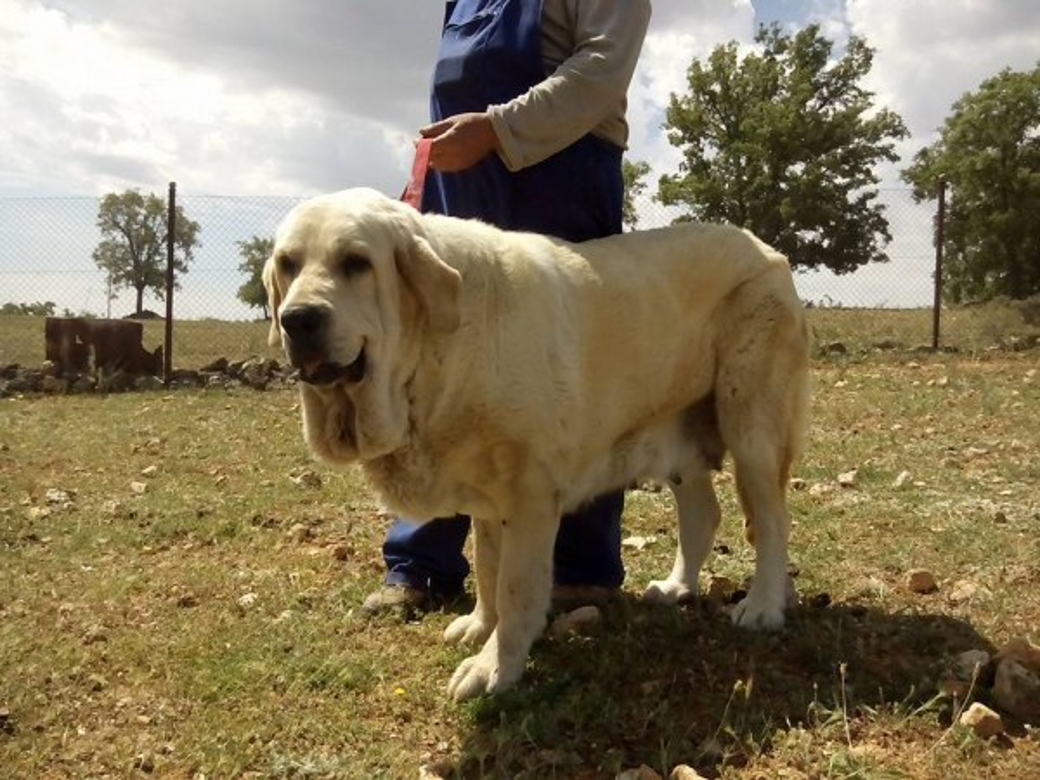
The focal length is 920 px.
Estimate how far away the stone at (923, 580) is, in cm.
344.9
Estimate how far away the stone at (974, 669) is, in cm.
265.0
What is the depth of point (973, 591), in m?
3.326
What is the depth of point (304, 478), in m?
5.523
